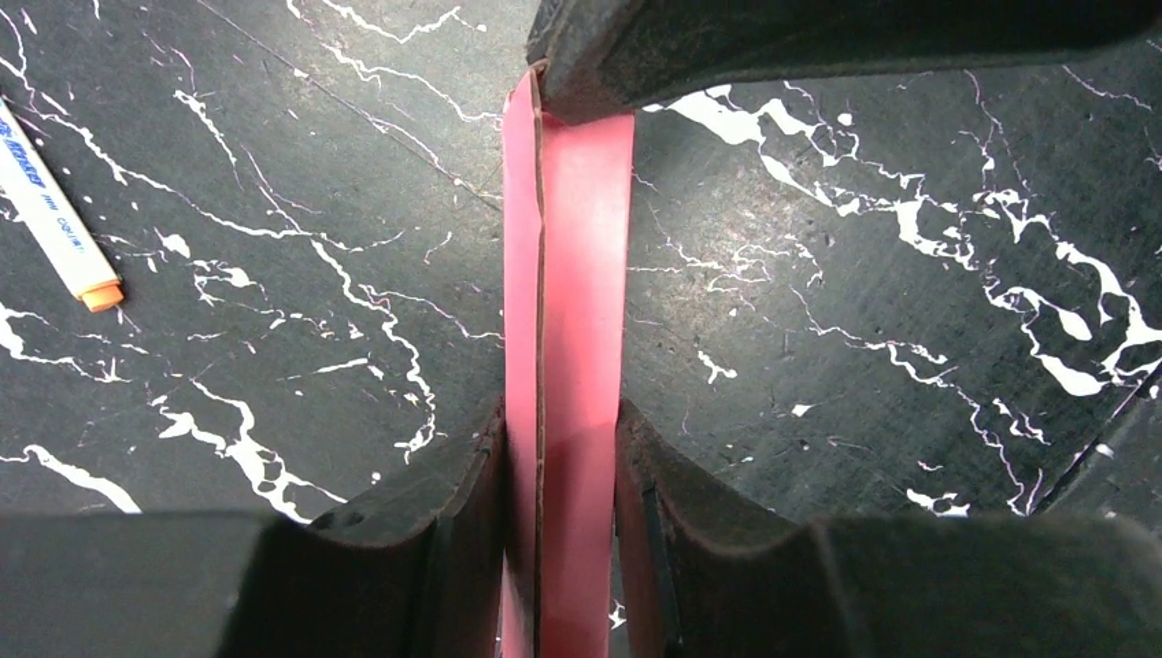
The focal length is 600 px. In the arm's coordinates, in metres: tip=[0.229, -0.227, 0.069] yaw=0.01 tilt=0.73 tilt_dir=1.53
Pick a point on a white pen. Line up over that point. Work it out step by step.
White pen: pixel (34, 192)
Going straight down, the gripper lands at: (560, 405)
Error right in the picture ≈ -0.161 m
Error up in the picture ≈ 0.056 m
Picture right, in the arm's axes = (cos(yaw), sin(yaw)) = (cos(0.01), sin(0.01)) = (1.000, 0.010)
Picture up, in the arm's axes = (-sin(yaw), cos(yaw)) = (-0.010, 1.000)
Move = error right × picture right + error up × picture up = -0.161 × (1.000, 0.010) + 0.056 × (-0.010, 1.000) = (-0.162, 0.054) m
New position = tip + move = (0.229, -0.227) + (-0.162, 0.054) = (0.067, -0.173) m
Length of the move = √((-0.162)² + 0.054²) = 0.171 m
Lined up before the move (within 0.02 m)? 0.171 ≥ 0.02, so no
